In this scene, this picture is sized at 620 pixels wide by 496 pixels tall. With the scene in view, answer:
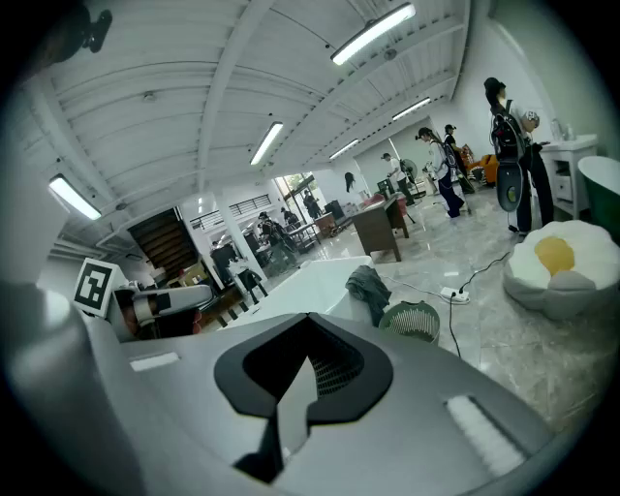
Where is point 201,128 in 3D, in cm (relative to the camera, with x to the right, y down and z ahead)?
(-154.5, -159.7, 144.8)

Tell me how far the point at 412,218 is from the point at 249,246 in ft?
12.796

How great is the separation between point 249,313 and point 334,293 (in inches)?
28.66

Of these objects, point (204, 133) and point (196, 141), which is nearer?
point (204, 133)

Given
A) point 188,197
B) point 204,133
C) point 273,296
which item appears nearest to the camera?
point 273,296

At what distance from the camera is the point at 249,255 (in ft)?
10.755

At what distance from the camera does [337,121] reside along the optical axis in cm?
302.8

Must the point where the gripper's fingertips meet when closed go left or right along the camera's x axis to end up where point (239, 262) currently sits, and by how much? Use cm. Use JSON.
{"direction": "left", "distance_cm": 147.0}

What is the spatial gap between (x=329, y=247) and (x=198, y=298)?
3688mm

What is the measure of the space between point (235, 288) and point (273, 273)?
984 millimetres

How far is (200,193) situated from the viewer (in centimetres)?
279.8

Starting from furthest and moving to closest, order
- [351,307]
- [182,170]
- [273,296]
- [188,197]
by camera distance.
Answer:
[188,197] > [182,170] > [273,296] > [351,307]

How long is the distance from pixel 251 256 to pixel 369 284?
308.4 centimetres

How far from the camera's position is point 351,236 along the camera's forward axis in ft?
12.554

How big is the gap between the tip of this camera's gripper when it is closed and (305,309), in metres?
1.240

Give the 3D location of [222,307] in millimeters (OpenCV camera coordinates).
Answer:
(-1938, 1436, 2757)

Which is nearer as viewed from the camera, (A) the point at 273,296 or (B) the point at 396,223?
(A) the point at 273,296

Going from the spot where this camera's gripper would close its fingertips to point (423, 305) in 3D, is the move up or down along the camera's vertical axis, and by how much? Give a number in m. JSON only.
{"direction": "down", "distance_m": 0.306}

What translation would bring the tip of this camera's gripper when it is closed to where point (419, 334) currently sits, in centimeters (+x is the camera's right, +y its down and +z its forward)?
(64.7, 49.3, 55.1)

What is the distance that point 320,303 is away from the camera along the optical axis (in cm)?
130.9

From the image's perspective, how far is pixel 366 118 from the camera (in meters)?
3.168

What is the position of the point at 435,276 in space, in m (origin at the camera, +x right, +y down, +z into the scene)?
(1.167, 0.326, 1.113)

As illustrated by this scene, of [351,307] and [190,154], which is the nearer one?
[351,307]

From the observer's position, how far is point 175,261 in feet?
9.664

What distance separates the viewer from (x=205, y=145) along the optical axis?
1.674 meters

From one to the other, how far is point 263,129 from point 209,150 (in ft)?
3.421

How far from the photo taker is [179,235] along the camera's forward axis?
3.083 m
